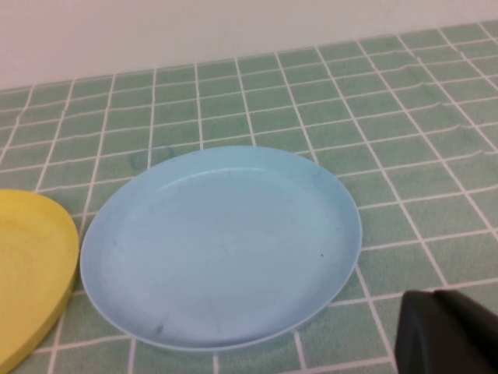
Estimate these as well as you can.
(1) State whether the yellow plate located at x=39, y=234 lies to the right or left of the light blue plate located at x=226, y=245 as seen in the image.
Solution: left
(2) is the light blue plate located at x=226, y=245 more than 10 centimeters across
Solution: yes
